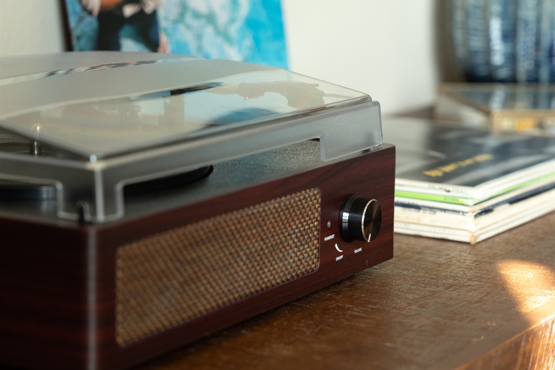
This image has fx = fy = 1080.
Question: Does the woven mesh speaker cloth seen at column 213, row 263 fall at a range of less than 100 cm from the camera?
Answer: Yes.

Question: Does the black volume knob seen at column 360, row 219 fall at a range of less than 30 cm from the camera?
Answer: No.

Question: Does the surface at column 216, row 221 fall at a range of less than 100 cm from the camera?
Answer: Yes.

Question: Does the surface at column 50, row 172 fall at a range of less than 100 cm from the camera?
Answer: Yes.

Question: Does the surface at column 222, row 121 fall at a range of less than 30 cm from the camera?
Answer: No.

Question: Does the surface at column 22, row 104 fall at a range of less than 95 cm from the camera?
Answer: Yes.

